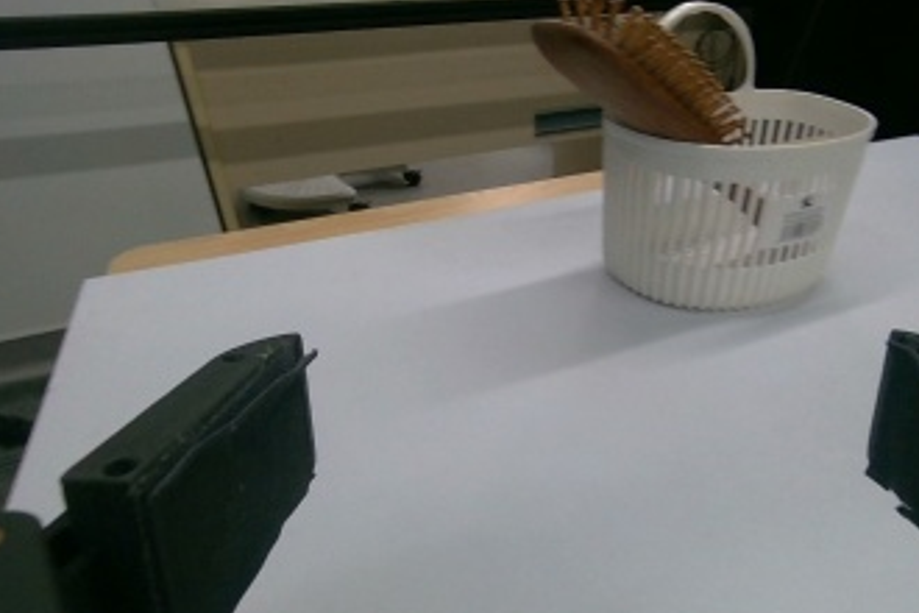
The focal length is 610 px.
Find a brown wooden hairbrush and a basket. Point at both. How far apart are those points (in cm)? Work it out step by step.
Brown wooden hairbrush: at (611, 48), depth ~ 26.8 cm
Basket: at (722, 215), depth ~ 32.1 cm
Gap across the image ~ 9.3 cm
Depth gap = 32.1 - 26.8 = 5.3 cm
Straight-line distance = sqrt(gap across the image**2 + depth gap**2) = sqrt(9.3**2 + 5.3**2) = 10.7 cm
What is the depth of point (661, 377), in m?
0.307
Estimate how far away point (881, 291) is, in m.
0.382
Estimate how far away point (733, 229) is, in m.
0.324
